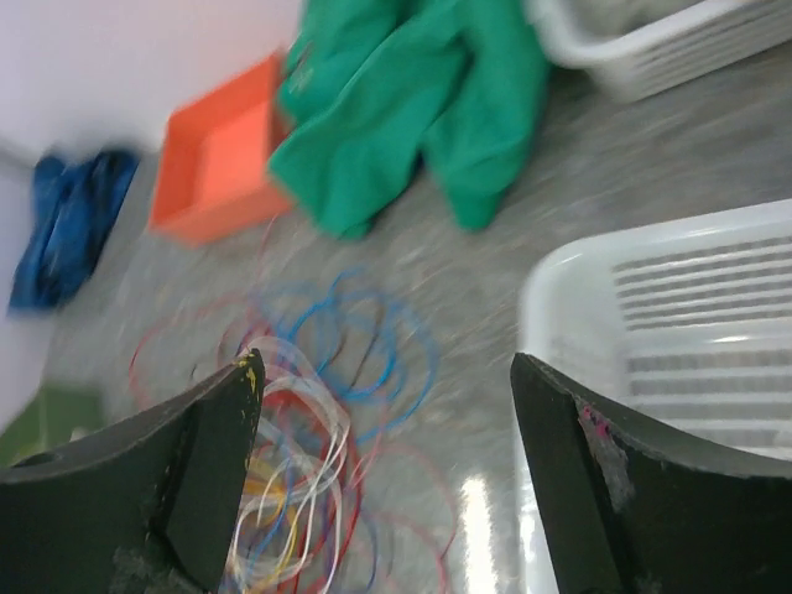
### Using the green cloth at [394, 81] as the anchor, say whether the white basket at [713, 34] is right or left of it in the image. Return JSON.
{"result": "right"}

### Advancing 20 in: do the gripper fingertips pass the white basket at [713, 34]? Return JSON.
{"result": true}

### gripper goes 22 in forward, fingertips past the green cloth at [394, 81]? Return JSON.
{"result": true}

